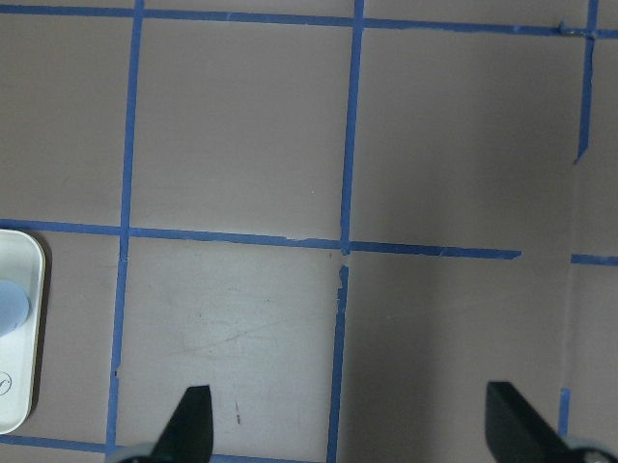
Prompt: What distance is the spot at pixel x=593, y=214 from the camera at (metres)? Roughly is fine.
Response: 0.47

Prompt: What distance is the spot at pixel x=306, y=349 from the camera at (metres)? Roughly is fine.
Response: 0.48

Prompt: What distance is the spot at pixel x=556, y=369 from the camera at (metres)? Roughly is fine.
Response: 0.47

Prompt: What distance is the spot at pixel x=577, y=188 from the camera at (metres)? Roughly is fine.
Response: 0.47

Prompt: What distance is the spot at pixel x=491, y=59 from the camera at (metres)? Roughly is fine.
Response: 0.48

